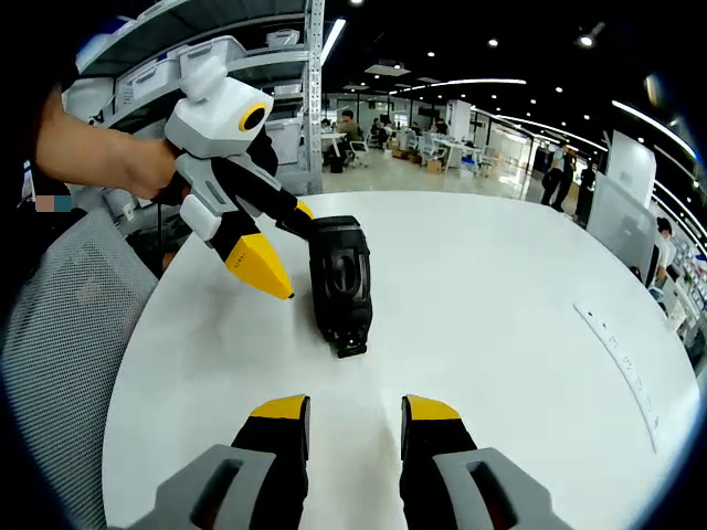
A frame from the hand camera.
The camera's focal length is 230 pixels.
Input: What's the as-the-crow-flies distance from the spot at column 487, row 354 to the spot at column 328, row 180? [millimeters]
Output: 3450 mm.
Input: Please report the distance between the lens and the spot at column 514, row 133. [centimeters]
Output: 367.5 cm.
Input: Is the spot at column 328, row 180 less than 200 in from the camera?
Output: Yes.
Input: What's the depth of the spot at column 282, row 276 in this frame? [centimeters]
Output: 13.9 cm.
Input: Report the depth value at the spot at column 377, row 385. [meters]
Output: 0.161 m.
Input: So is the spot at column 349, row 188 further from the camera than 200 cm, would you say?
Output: Yes.
